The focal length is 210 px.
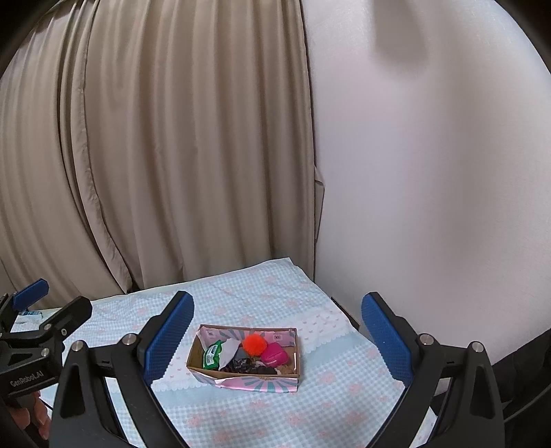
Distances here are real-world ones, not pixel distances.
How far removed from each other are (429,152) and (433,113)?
0.383ft

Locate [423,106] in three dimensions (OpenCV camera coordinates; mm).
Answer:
(409, -358, 392)

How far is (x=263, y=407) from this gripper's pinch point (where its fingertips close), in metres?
0.54

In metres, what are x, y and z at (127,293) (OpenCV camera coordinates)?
(-0.772, 0.300, 0.890)

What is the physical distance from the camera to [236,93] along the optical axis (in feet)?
2.52

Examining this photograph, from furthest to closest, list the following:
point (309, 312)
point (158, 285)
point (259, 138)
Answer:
point (158, 285)
point (259, 138)
point (309, 312)

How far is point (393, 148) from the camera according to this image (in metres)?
0.55

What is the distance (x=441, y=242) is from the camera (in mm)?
458

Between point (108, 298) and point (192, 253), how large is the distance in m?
0.55

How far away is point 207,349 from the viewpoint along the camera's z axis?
1.926ft

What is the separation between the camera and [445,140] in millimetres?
371

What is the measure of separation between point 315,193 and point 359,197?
280mm

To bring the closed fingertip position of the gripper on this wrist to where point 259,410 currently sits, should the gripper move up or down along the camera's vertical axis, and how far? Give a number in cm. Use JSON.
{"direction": "down", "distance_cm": 44.1}

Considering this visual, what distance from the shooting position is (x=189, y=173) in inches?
33.47

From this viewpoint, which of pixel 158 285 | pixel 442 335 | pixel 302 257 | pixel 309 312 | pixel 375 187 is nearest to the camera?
pixel 442 335

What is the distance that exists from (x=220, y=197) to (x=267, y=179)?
247 millimetres

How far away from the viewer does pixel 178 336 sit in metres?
0.09

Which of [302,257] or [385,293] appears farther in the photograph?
[302,257]

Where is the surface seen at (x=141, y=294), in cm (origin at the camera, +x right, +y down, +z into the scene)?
(-62.4, 27.5, 82.2)

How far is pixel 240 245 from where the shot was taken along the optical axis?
3.529 ft

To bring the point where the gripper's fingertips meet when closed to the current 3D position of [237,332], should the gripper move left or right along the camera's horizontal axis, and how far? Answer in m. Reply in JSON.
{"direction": "left", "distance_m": 0.117}

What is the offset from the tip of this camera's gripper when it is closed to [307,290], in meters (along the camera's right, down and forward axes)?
(0.139, 0.199, 0.757)

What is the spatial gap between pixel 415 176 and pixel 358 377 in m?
0.62

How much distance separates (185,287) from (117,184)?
1.913 feet

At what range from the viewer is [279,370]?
50.9 cm

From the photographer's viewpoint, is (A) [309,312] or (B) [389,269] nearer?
(B) [389,269]

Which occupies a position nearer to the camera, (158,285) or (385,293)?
(385,293)
